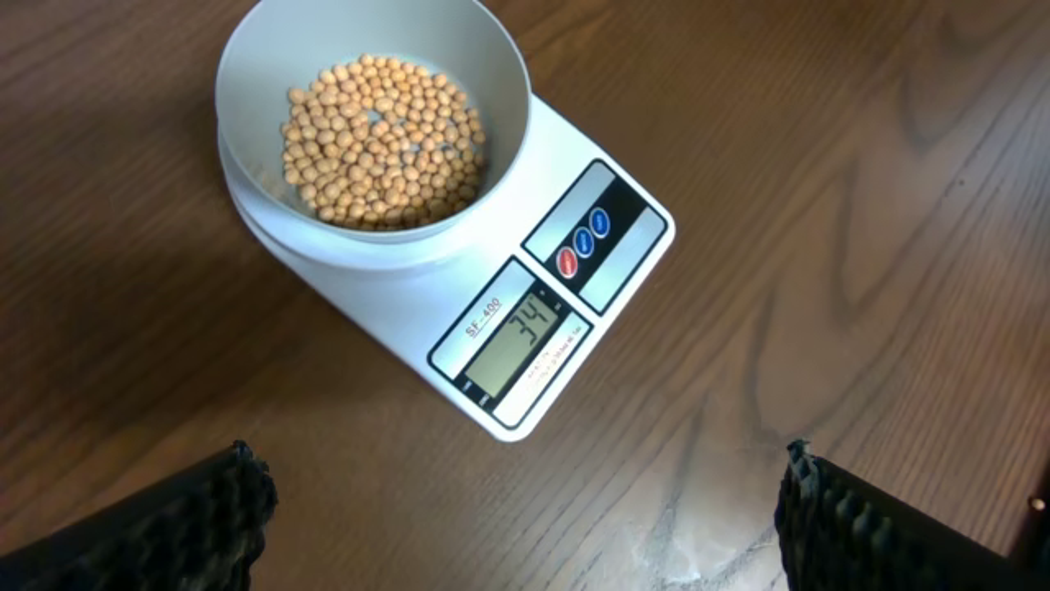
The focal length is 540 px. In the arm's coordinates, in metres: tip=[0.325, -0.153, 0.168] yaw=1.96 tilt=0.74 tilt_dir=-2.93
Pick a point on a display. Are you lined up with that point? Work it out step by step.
Display: at (522, 335)
Going straight down, the gripper lands at: (472, 458)
Error right in the image: about 0.022 m
Error up in the image: about 0.059 m
Image right, in the arm's axes = (cos(yaw), sin(yaw)) = (cos(1.96), sin(1.96)) = (-0.379, 0.925)
Image up, in the arm's axes = (-sin(yaw), cos(yaw)) = (-0.925, -0.379)
Move = error right * image right + error up * image up = 0.022 * (-0.379, 0.925) + 0.059 * (-0.925, -0.379) = (-0.063, -0.002) m
New position = tip + move = (0.325, -0.153) + (-0.063, -0.002) = (0.262, -0.155) m
Length of the move = sqrt((-0.063)^2 + (-0.002)^2) = 0.063 m
Lined up (within 0.02 m)? 0.063 >= 0.02, so no
